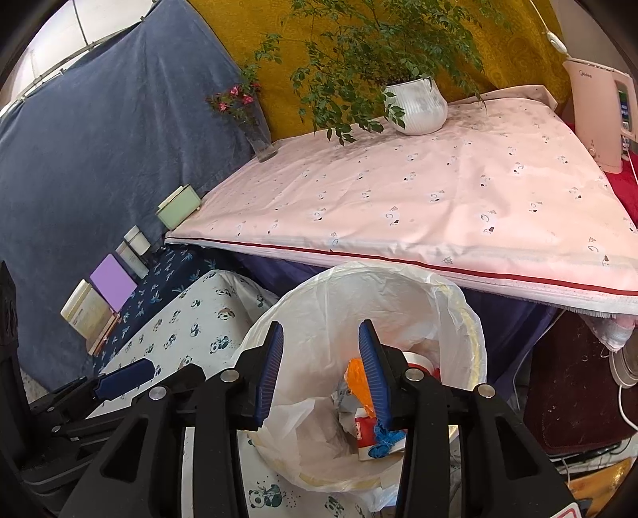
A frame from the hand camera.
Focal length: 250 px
From where the camera stands, is pixel 381,73 or pixel 473,173 closer?
Answer: Pixel 473,173.
Tell me which of pixel 251,388 and pixel 161,305 is more distant from the lens.
Answer: Pixel 161,305.
Distance from camera: which is greater, pixel 434,434 or pixel 284,317?
Answer: Pixel 284,317.
What's the depth to pixel 226,258? A rough figure will do.
Answer: 88 centimetres.
Estimate how far pixel 434,434 lies from pixel 284,317 in the physical scene. A rough figure will do.
Answer: 27 centimetres.
